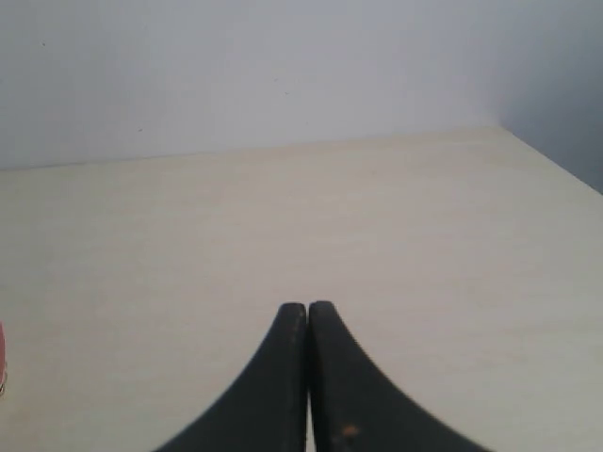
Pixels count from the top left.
- the spot at 163,176 z-depth (millimetres): 620
- the spot at 50,157 z-depth (millimetres): 658
- the spot at 178,349 z-depth (millimetres): 363
- the spot at 171,336 z-depth (millimetres): 374
